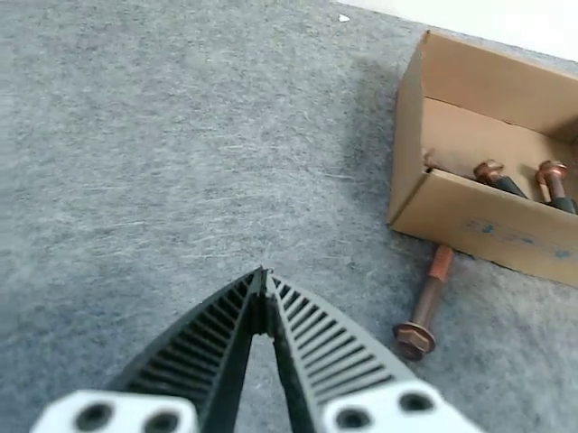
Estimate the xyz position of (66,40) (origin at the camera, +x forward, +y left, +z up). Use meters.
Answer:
(0.279, 0.151, 0.121)

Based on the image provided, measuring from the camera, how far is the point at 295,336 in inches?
3.97

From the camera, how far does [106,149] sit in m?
0.231

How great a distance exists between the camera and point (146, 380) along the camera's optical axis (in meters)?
0.085

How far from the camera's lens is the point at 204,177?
23.4 centimetres

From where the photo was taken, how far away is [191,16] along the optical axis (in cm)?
32.8

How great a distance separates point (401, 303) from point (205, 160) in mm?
137

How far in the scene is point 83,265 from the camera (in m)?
0.189

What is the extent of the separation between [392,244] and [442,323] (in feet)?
0.162

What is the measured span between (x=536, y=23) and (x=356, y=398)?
45.1 centimetres

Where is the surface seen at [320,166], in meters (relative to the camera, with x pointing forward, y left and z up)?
(0.261, -0.020, 0.032)

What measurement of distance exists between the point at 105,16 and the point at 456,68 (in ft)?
0.863

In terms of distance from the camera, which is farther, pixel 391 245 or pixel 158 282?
pixel 391 245

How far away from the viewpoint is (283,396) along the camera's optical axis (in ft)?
0.573

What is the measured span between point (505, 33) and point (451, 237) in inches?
11.40

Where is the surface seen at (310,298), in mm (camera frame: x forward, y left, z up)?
(115, -6, -23)

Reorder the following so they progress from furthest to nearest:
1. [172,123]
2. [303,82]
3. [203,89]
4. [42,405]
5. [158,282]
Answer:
[303,82] → [203,89] → [172,123] → [158,282] → [42,405]

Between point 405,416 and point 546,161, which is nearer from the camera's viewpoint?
point 405,416

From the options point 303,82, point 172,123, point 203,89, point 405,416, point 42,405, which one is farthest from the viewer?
point 303,82

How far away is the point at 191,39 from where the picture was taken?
12.22 inches

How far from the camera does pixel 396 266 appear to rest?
22.7 cm

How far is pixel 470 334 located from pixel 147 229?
17.4 cm

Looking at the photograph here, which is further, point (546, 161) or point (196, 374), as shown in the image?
point (546, 161)
